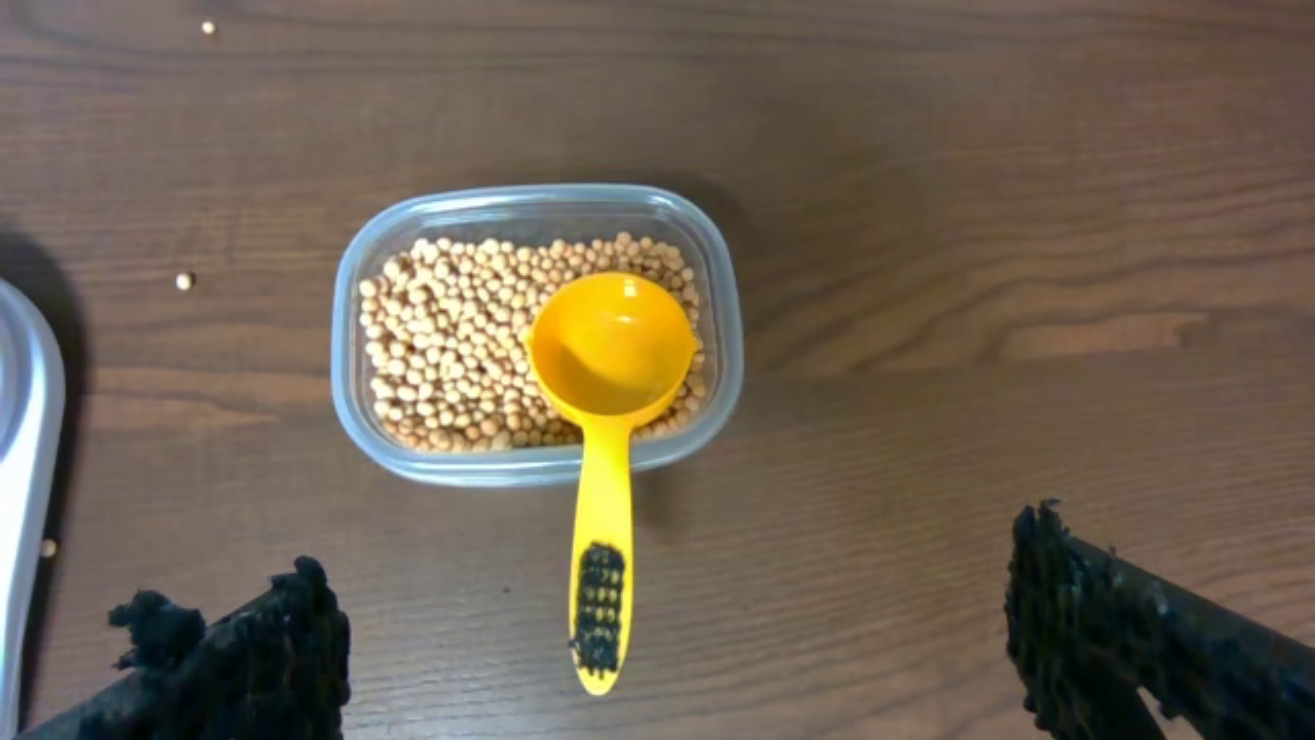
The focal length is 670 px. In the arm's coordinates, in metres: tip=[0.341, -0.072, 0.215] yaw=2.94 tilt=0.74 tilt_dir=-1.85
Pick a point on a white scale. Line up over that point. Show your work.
White scale: at (29, 350)
Spot straight below the gripper: (622, 591)
Gap right in the picture ≈ -0.268 m
Gap up in the picture ≈ 0.098 m
Picture right, in the arm's axes = (cos(yaw), sin(yaw)) = (cos(2.94), sin(2.94)) = (-0.980, 0.200)
Picture up, in the arm's axes = (-sin(yaw), cos(yaw)) = (-0.200, -0.980)
Move = gap right × picture right + gap up × picture up = -0.268 × (-0.980, 0.200) + 0.098 × (-0.200, -0.980) = (0.243, -0.150) m
New position = tip + move = (0.341, -0.072) + (0.243, -0.150) = (0.584, -0.222) m
Distance to move = √(0.243² + (-0.150)²) = 0.286 m
Already lined up (within 0.02 m)? 0.286 ≥ 0.02, so no
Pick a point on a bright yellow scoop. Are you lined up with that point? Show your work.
Bright yellow scoop: at (609, 342)
Spot straight below the gripper: (622, 591)
Gap right in the picture ≈ -0.007 m
Gap up in the picture ≈ 0.098 m
Picture right, in the arm's axes = (cos(yaw), sin(yaw)) = (cos(2.94), sin(2.94)) = (-0.980, 0.200)
Picture up, in the arm's axes = (-sin(yaw), cos(yaw)) = (-0.200, -0.980)
Move = gap right × picture right + gap up × picture up = -0.007 × (-0.980, 0.200) + 0.098 × (-0.200, -0.980) = (-0.013, -0.097) m
New position = tip + move = (0.341, -0.072) + (-0.013, -0.097) = (0.328, -0.169) m
Distance to move = √((-0.013)² + (-0.097)²) = 0.098 m
Lined up (within 0.02 m)? 0.098 ≥ 0.02, so no
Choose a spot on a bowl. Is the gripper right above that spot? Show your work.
Bowl: at (527, 214)
Spot straight below the gripper: (622, 591)
Gap right in the picture ≈ -0.043 m
Gap up in the picture ≈ 0.150 m
Picture right, in the arm's axes = (cos(yaw), sin(yaw)) = (cos(2.94), sin(2.94)) = (-0.980, 0.200)
Picture up, in the arm's axes = (-sin(yaw), cos(yaw)) = (-0.200, -0.980)
Move = gap right × picture right + gap up × picture up = -0.043 × (-0.980, 0.200) + 0.150 × (-0.200, -0.980) = (0.012, -0.156) m
New position = tip + move = (0.341, -0.072) + (0.012, -0.156) = (0.353, -0.228) m
Distance to move = √(0.012² + (-0.156)²) = 0.156 m
Lined up (within 0.02 m)? 0.156 ≥ 0.02, so no
